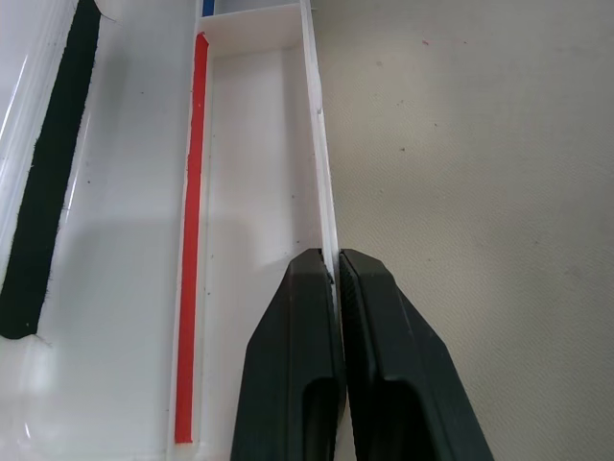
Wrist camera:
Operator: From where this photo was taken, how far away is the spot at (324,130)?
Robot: About 0.116 meters
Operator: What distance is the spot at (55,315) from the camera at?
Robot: About 0.108 meters
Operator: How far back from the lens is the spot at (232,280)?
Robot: About 0.110 meters
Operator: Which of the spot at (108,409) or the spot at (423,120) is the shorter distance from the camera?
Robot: The spot at (108,409)
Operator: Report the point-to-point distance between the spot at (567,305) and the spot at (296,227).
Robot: About 0.077 meters
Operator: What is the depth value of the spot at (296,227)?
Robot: About 0.116 meters
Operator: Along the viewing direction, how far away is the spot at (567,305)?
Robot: About 0.098 meters
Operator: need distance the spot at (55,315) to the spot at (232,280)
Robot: About 0.053 meters
